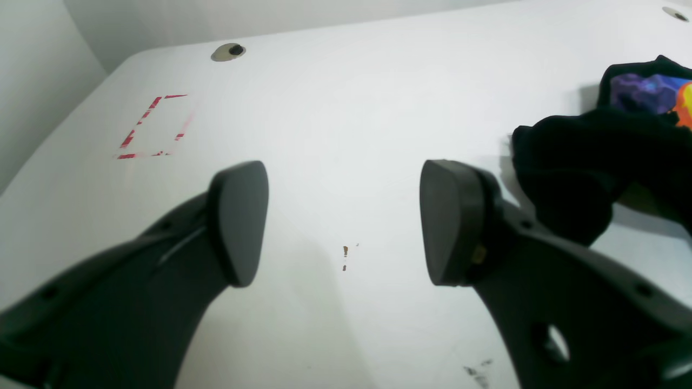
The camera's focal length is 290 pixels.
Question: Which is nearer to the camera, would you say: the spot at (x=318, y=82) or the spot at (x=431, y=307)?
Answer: It's the spot at (x=431, y=307).

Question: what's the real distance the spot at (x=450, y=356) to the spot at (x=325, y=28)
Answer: ~0.649 meters

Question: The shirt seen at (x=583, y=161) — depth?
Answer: It's 0.242 meters away.

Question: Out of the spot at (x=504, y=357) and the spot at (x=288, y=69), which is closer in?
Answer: The spot at (x=504, y=357) is closest.

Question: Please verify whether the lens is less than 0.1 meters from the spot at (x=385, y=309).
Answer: No.

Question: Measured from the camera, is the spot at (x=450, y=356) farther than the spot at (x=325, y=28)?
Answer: No.

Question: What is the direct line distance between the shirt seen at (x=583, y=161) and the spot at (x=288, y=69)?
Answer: Around 0.446 meters, point to point.

